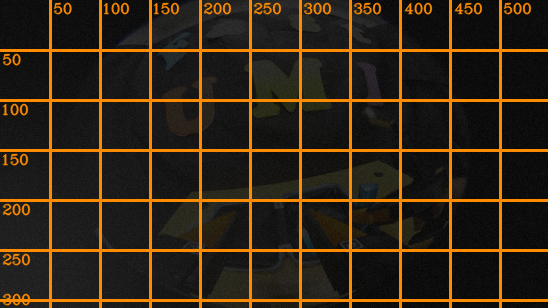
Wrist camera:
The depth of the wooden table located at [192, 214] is 40.9 cm.
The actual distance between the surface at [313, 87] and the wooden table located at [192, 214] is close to 74.4 cm.
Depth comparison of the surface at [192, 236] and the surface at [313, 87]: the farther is the surface at [313, 87].
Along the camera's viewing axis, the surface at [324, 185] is 42.3 cm out.
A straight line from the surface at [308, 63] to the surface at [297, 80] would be 12.0 cm long.
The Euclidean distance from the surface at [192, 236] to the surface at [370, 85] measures 82.0 cm.
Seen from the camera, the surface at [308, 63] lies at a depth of 44.1 cm.
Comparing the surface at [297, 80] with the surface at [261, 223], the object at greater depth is the surface at [297, 80].
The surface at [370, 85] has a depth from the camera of 46.1 cm.
